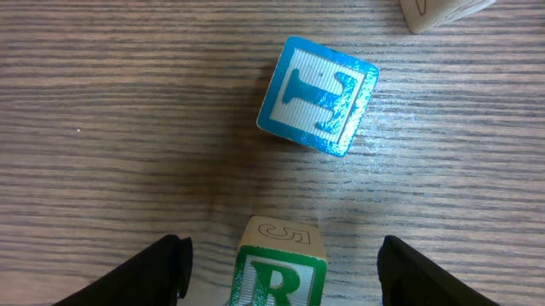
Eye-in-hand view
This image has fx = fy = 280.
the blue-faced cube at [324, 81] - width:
3 cm
